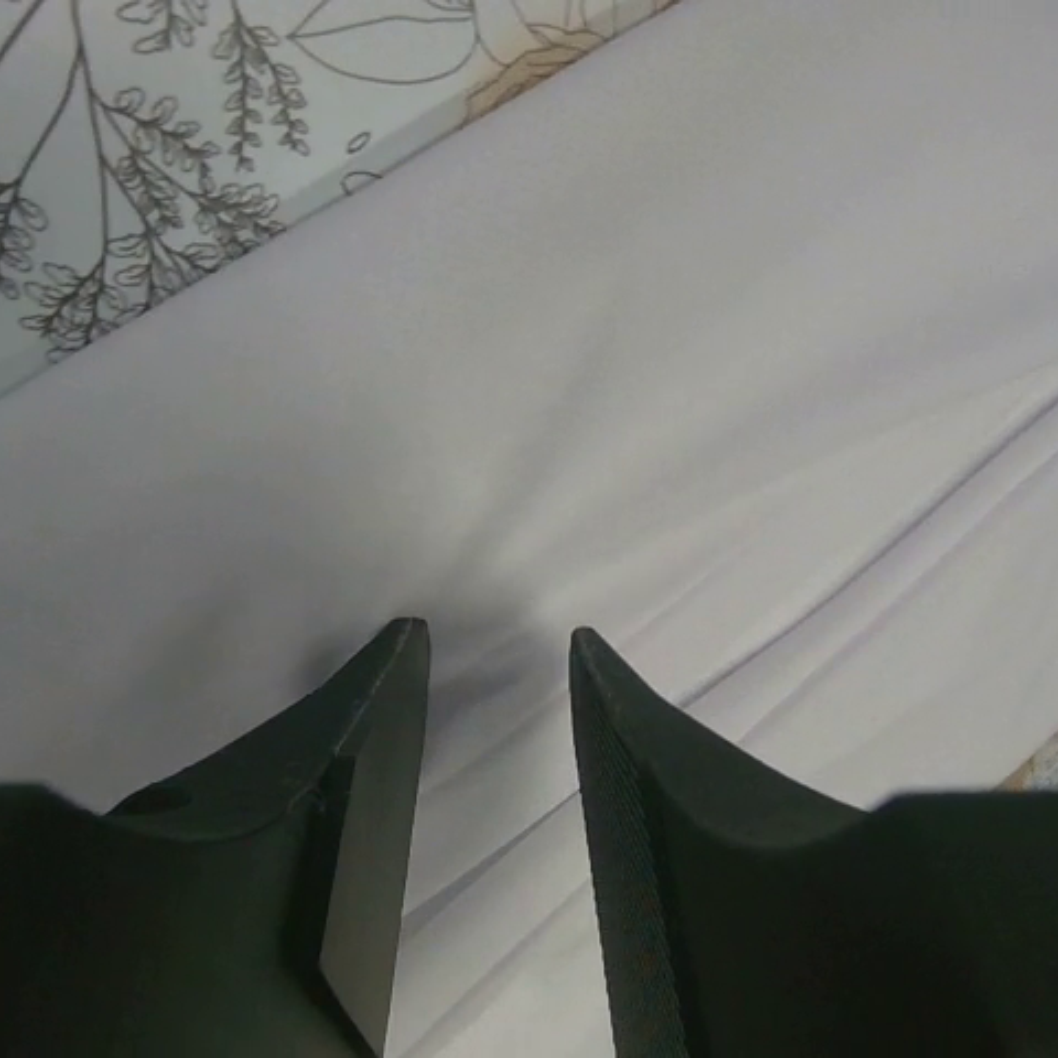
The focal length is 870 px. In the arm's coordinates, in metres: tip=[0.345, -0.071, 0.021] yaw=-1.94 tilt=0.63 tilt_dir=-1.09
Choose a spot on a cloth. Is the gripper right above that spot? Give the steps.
Cloth: pixel (739, 358)
Going straight down, the gripper lands at: (477, 627)
Gap right in the picture ≈ 0.053 m
Gap up in the picture ≈ 0.042 m
Picture right, in the arm's axes = (cos(yaw), sin(yaw)) = (cos(-1.94), sin(-1.94)) = (-0.361, -0.933)
Picture up, in the arm's axes = (-sin(yaw), cos(yaw)) = (0.933, -0.361)
Move = gap right × picture right + gap up × picture up = 0.053 × (-0.361, -0.933) + 0.042 × (0.933, -0.361) = (0.020, -0.065) m
Target = tip + move = (0.345, -0.071) + (0.020, -0.065) = (0.365, -0.136) m
Distance to move = √(0.020² + (-0.065)²) = 0.068 m
Lined up (within 0.02 m)? 0.068 ≥ 0.02, so no
